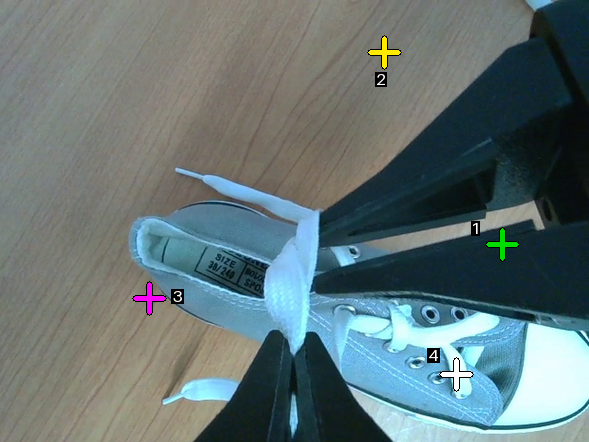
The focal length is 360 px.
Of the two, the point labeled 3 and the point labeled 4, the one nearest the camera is the point labeled 4.
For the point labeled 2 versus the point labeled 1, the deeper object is the point labeled 2.
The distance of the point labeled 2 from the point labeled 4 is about 199 mm.
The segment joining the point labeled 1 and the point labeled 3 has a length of 189 mm.
